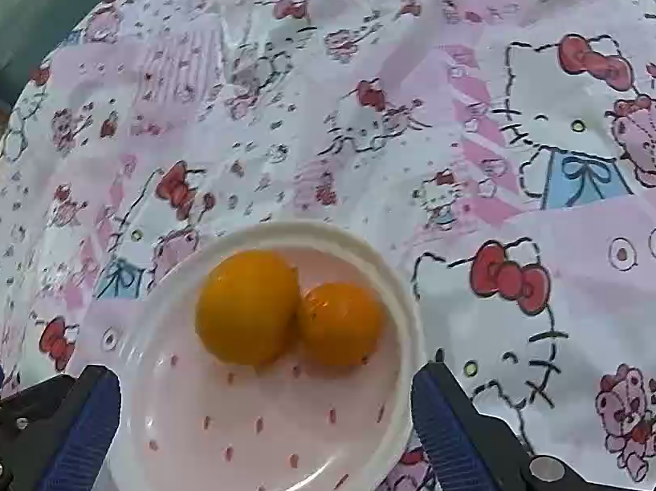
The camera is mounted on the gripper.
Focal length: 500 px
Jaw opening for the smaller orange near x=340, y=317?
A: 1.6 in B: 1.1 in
A

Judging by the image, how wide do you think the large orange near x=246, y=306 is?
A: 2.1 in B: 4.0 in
A

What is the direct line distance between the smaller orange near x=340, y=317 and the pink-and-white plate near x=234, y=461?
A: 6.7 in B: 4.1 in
B

